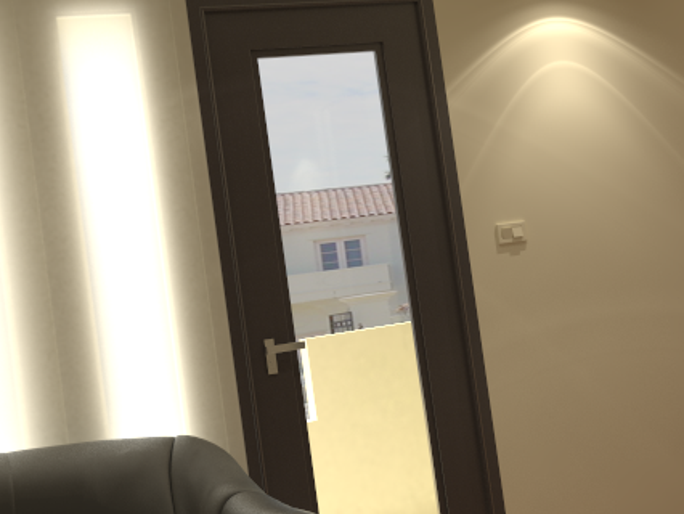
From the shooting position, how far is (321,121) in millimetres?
5536

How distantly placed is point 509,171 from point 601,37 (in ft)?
2.43

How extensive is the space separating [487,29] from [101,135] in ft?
5.37

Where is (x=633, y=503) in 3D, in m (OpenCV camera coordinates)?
(1.20, 1.01, 5.82)

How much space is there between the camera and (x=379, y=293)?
18.3 feet

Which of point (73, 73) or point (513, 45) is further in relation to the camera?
point (513, 45)

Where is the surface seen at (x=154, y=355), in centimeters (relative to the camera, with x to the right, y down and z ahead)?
(-66, 35, 517)

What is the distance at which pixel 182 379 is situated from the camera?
520 centimetres

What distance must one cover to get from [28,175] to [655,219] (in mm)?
2584

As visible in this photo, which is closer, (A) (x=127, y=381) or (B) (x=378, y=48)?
(A) (x=127, y=381)

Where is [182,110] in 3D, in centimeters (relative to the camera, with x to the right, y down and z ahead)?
(-58, -54, 527)

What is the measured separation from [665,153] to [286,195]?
1695 mm

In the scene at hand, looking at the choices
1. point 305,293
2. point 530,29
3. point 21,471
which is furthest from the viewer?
point 530,29

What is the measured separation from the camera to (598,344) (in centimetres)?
582

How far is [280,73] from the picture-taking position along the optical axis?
549 centimetres

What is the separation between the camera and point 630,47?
19.6 feet

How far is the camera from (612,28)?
5.96 meters

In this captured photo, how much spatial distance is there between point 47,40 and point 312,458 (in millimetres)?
1811

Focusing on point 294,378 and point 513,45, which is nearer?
point 294,378

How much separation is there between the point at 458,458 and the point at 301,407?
0.68m

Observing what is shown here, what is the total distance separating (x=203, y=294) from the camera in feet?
17.2

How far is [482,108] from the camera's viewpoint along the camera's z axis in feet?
18.8

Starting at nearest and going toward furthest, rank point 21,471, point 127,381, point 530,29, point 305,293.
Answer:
point 21,471
point 127,381
point 305,293
point 530,29
